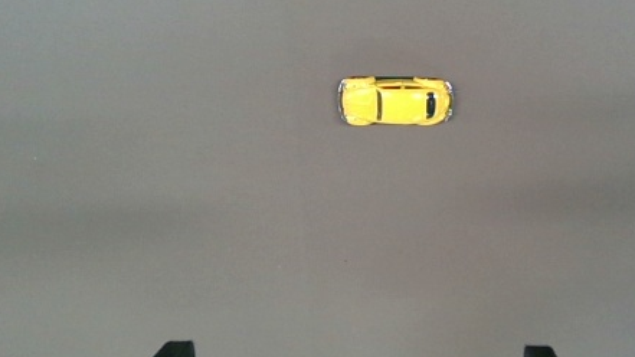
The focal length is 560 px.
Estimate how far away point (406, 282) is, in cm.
62.8
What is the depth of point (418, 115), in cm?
53.5
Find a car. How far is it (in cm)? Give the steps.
Position in the image: (395, 102)
Opposite edges: (339, 101), (452, 101)
Apparent span = 452 - 339 = 113 px
Real span ~ 11.1 cm
Depth = focal length * real span / apparent span = 560 * 11.1 / 113 = 55.0 cm
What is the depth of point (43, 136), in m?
0.58
